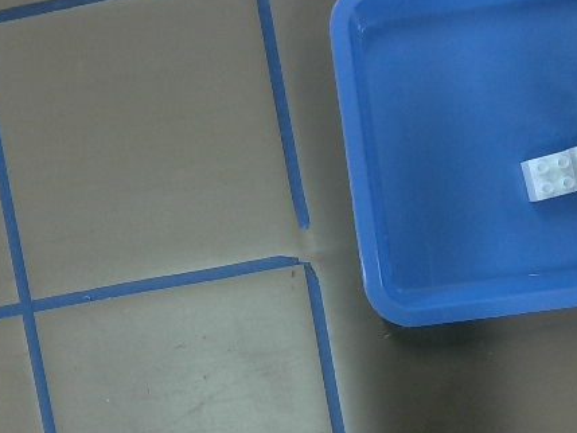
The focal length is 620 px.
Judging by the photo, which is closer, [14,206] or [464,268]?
[464,268]

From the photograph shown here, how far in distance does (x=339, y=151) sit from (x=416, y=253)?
10.4 cm

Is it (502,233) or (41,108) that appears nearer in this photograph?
(502,233)

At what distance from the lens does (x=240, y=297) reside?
20.20 inches

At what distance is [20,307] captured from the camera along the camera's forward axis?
0.529 metres

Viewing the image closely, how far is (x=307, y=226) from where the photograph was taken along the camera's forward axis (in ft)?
1.669

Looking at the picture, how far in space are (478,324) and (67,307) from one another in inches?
13.38

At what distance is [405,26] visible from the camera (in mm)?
502

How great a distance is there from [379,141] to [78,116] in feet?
0.820

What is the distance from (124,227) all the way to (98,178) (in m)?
0.047

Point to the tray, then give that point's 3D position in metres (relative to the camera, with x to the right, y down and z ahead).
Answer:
(357, 190), at (0.052, -0.020, 0.471)

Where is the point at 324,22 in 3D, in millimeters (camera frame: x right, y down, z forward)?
(29, -157, 509)

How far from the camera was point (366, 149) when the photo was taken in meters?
0.473

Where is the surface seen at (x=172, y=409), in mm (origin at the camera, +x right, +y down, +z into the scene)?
(-97, 161, 517)

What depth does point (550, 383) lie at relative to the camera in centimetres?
49.0

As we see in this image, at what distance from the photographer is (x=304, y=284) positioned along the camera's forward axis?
50.8 centimetres

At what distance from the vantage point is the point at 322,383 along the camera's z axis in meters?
0.506
